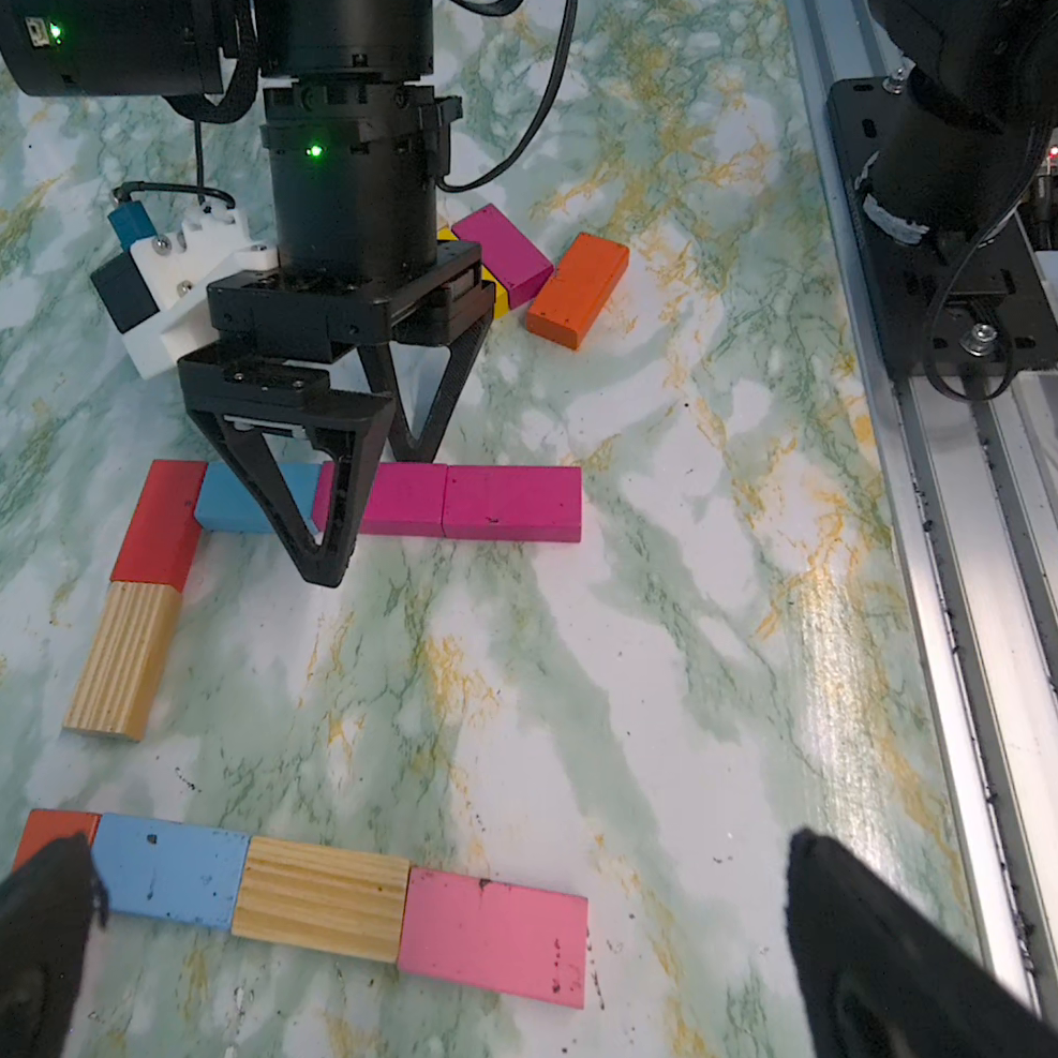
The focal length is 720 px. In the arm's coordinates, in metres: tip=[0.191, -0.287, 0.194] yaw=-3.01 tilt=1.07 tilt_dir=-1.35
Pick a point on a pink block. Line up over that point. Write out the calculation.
Pink block: at (501, 938)
Spot straight below the gripper: (509, 942)
Gap right in the picture ≈ -0.002 m
Gap up in the picture ≈ 0.000 m
Picture right, in the arm's axes = (cos(yaw), sin(yaw)) = (cos(-3.01), sin(-3.01)) = (-0.991, -0.131)
Picture up, in the arm's axes = (-sin(yaw), cos(yaw)) = (0.131, -0.991)
Move = gap right · picture right + gap up · picture up = -0.002 · (-0.991, -0.131) + 0.000 · (0.131, -0.991) = (0.002, 0.000) m
New position = tip + move = (0.191, -0.287) + (0.002, 0.000) = (0.193, -0.287) m
Distance to move = √(0.002² + 0.000²) = 0.002 m
Lined up to begin with (within 0.02 m)? 0.002 < 0.02, so yes
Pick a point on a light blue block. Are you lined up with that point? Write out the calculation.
Light blue block: at (172, 870)
Spot straight below the gripper: (509, 942)
Gap right in the picture ≈ -0.118 m
Gap up in the picture ≈ 0.022 m
Picture right, in the arm's axes = (cos(yaw), sin(yaw)) = (cos(-3.01), sin(-3.01)) = (-0.991, -0.131)
Picture up, in the arm's axes = (-sin(yaw), cos(yaw)) = (0.131, -0.991)
Move = gap right · picture right + gap up · picture up = -0.118 · (-0.991, -0.131) + 0.022 · (0.131, -0.991) = (0.120, -0.006) m
New position = tip + move = (0.191, -0.287) + (0.120, -0.006) = (0.311, -0.293) m
Distance to move = √(0.120² + (-0.006)²) = 0.120 m
Lined up (within 0.02 m)? 0.120 ≥ 0.02, so no
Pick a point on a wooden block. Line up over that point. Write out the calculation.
Wooden block: at (322, 897)
Spot straight below the gripper: (509, 942)
Gap right in the picture ≈ -0.063 m
Gap up in the picture ≈ 0.012 m
Picture right, in the arm's axes = (cos(yaw), sin(yaw)) = (cos(-3.01), sin(-3.01)) = (-0.991, -0.131)
Picture up, in the arm's axes = (-sin(yaw), cos(yaw)) = (0.131, -0.991)
Move = gap right · picture right + gap up · picture up = -0.063 · (-0.991, -0.131) + 0.012 · (0.131, -0.991) = (0.064, -0.004) m
New position = tip + move = (0.191, -0.287) + (0.064, -0.004) = (0.255, -0.291) m
Distance to move = √(0.064² + (-0.004)²) = 0.064 m
Lined up to begin with (within 0.02 m)? 0.064 ≥ 0.02, so no
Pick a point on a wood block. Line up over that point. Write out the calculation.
Wood block: at (572, 299)
Spot straight below the gripper: (509, 942)
Gap right in the picture ≈ 0.051 m
Gap up in the picture ≈ 0.258 m
Picture right, in the arm's axes = (cos(yaw), sin(yaw)) = (cos(-3.01), sin(-3.01)) = (-0.991, -0.131)
Picture up, in the arm's axes = (-sin(yaw), cos(yaw)) = (0.131, -0.991)
Move = gap right · picture right + gap up · picture up = 0.051 · (-0.991, -0.131) + 0.258 · (0.131, -0.991) = (-0.017, -0.262) m
New position = tip + move = (0.191, -0.287) + (-0.017, -0.262) = (0.174, -0.549) m
Distance to move = √((-0.017)² + (-0.262)²) = 0.263 m
Lined up to begin with (within 0.02 m)? 0.263 ≥ 0.02, so no
